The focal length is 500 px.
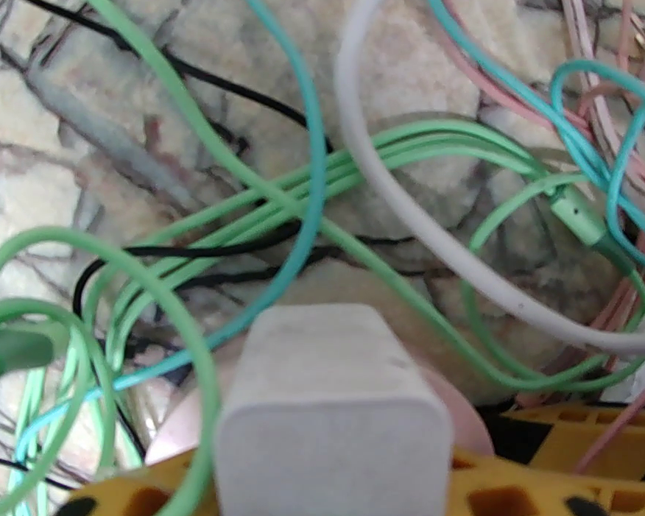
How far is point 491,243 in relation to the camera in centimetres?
14.6

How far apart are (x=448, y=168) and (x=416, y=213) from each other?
0.025 metres

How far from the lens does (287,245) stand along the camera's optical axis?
0.463ft

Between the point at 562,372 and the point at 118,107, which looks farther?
the point at 562,372

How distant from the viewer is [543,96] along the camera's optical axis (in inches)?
5.59

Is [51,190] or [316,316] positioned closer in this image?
[316,316]

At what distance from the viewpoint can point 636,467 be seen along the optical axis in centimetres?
11.3

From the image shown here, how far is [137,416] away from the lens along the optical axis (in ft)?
0.470

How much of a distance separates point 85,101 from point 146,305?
65 mm

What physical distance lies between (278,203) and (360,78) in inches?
1.73

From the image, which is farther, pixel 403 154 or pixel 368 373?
pixel 403 154

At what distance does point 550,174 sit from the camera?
14.0 centimetres

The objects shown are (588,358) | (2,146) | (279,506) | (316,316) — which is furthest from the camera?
(588,358)

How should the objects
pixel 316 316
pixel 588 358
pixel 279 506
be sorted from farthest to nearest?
pixel 588 358 > pixel 316 316 > pixel 279 506

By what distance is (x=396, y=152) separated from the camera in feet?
0.451

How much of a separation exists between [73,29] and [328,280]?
113 mm

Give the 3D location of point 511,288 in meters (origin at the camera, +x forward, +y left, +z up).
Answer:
(0.122, -0.049, -0.009)

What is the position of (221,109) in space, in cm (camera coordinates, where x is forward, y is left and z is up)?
(13.5, 2.9, 4.2)

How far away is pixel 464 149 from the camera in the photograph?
13.7 cm

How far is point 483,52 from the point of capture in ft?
0.430

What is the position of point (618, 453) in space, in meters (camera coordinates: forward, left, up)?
(0.116, -0.087, -0.061)

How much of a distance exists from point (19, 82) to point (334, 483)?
5.81 inches

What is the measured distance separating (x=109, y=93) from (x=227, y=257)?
61 mm
